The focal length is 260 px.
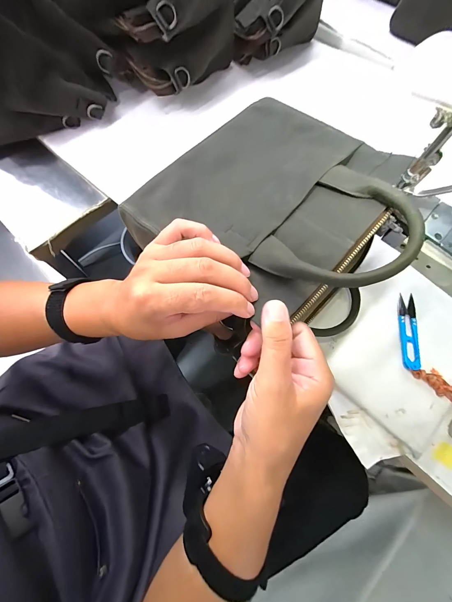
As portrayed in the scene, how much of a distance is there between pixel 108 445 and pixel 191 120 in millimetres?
565

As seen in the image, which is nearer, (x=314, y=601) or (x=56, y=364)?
(x=56, y=364)

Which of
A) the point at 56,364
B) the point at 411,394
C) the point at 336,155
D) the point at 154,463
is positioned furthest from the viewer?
the point at 56,364

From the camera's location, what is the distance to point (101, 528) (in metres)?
0.32

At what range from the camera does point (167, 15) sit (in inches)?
14.59

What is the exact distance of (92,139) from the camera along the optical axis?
0.47 meters

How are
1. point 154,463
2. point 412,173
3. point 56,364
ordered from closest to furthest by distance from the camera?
point 412,173
point 154,463
point 56,364

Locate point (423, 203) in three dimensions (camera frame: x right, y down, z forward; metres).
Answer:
(0.181, -0.089, 0.237)

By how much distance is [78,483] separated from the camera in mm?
316

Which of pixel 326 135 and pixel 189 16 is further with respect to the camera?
pixel 189 16

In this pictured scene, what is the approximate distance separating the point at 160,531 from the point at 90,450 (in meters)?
0.14

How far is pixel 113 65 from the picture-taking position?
0.43m

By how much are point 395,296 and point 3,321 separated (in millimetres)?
474

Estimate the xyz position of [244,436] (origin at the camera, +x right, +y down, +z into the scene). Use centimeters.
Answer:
(1.4, 10.7, 20.5)

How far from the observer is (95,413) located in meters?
0.36

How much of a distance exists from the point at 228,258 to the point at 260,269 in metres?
0.04

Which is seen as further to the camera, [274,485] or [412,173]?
[412,173]

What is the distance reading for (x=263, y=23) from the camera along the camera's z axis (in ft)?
1.54

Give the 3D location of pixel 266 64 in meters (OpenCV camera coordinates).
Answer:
(0.084, -0.483, 0.530)

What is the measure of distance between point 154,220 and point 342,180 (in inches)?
7.37

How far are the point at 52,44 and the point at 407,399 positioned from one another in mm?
683

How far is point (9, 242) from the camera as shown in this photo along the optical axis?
0.79 meters

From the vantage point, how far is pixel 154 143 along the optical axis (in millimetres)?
515
